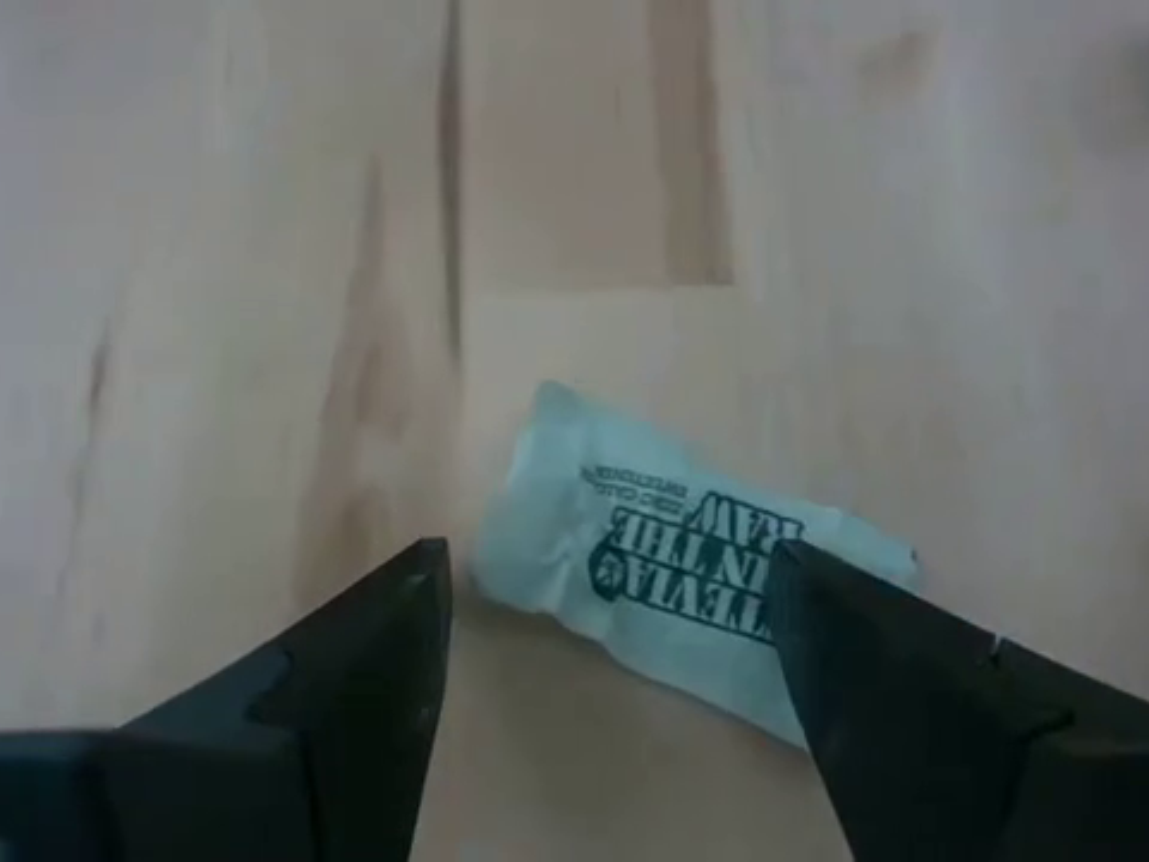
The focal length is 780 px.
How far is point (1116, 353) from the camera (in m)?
0.12
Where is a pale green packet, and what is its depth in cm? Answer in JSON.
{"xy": [623, 547], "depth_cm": 11.0}
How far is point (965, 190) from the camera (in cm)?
12.7
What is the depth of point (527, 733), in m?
0.11
